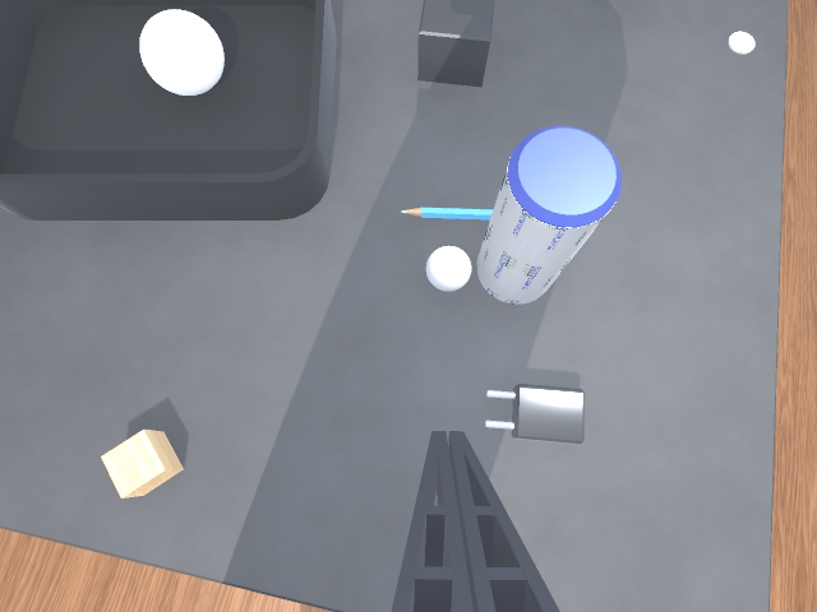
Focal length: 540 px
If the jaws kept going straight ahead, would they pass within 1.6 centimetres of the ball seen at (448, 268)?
no
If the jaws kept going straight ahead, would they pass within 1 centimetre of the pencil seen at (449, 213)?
no
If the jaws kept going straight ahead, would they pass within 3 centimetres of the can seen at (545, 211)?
no
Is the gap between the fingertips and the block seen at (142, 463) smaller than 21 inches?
yes
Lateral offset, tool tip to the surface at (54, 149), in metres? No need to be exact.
That's 0.27 metres to the left.
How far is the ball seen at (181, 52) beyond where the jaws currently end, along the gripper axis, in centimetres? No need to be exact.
30 centimetres ahead.
